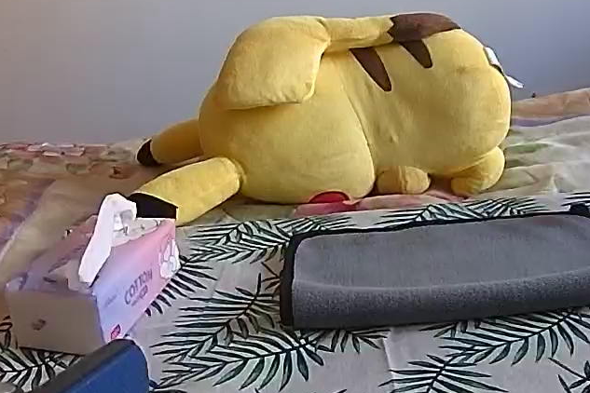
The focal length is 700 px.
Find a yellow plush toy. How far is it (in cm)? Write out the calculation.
Position in the image: (356, 109)
Edges: (312, 17), (328, 192)
Span in pixels = √((328 - 312)² + (192 - 17)²) = 176 px
Physical span ≈ 21.4 cm
Distance = focal length × physical span / span in pixels = 700 × 21.4 / 176 = 85.1 cm
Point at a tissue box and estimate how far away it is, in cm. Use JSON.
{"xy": [55, 315], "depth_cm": 47.4}
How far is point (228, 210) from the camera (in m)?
0.794
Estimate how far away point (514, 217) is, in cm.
69.2
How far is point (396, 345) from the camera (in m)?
0.489
